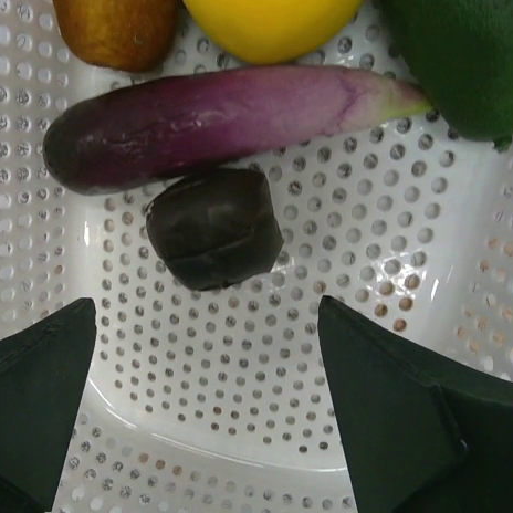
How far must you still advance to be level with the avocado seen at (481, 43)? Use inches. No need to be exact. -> 2 inches
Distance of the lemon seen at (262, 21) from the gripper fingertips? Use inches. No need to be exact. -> 4 inches
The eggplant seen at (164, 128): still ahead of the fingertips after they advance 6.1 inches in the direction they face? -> Nope
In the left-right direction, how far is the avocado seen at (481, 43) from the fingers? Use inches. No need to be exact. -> Right 3 inches
